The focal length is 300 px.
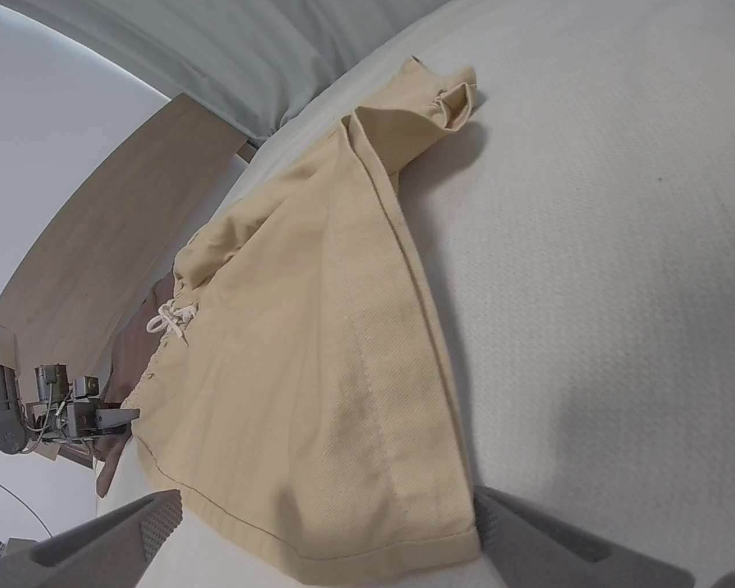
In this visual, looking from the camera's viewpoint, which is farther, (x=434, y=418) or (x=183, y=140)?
(x=183, y=140)

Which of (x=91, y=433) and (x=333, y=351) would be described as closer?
(x=333, y=351)

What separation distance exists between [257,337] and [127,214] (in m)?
1.060

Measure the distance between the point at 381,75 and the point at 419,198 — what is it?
42.5 centimetres

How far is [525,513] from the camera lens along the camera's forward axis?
2.11 inches

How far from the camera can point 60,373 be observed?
0.976 feet

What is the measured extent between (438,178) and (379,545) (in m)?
0.163

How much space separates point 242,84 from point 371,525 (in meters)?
1.496

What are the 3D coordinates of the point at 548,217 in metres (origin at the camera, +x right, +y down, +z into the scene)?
(0.063, -0.028, 0.099)

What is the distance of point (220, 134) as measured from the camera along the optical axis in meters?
1.194

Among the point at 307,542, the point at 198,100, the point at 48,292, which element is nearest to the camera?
the point at 307,542

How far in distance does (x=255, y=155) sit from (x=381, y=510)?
4.768 ft

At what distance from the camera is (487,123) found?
0.513ft

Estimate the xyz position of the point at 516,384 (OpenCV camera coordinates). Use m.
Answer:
(0.041, 0.023, 0.076)

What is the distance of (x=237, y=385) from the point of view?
173 mm

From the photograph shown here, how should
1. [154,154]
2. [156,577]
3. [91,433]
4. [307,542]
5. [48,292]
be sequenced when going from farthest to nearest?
1. [154,154]
2. [48,292]
3. [91,433]
4. [156,577]
5. [307,542]

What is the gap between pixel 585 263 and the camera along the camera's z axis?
0.266ft

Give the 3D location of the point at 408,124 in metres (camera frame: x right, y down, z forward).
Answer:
(0.021, -0.079, 0.136)

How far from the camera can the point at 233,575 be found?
8.7 cm

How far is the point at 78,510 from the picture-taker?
508mm

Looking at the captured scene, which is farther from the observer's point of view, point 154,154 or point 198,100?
point 198,100

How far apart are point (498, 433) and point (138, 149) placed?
1.394 m

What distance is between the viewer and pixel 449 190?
5.74 inches
